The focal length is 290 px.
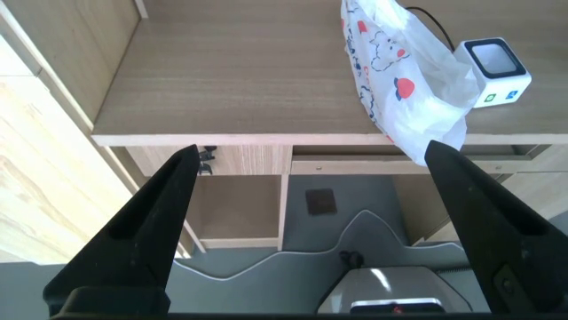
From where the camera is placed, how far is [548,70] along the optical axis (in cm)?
58.0

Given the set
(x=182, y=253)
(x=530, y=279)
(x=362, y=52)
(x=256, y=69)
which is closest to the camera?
(x=530, y=279)

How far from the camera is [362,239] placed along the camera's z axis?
1.03 metres

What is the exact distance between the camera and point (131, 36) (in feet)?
1.82

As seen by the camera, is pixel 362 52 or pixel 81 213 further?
pixel 81 213

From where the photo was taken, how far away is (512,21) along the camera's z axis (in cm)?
67.4

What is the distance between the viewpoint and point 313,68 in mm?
537

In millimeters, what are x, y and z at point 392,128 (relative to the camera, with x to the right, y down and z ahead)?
(152, -52, 402)

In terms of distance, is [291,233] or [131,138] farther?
[291,233]

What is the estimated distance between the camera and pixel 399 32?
55.0cm

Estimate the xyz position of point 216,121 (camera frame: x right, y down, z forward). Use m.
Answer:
(-0.104, -0.069, 0.451)

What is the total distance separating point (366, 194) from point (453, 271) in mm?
389

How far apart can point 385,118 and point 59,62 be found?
17.10 inches

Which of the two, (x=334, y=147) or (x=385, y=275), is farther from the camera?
(x=385, y=275)

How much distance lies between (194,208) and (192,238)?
106 mm

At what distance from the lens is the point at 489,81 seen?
0.47 meters

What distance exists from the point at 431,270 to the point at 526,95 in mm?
665

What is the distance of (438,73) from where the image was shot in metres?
0.49

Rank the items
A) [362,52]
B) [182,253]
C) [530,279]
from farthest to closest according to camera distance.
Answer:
[182,253] → [362,52] → [530,279]

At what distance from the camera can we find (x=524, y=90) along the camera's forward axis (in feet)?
1.79

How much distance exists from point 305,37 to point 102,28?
1.186 feet

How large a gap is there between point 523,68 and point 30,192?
0.90 meters

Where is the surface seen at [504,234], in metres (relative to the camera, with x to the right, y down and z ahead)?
(0.063, 0.020, 0.083)
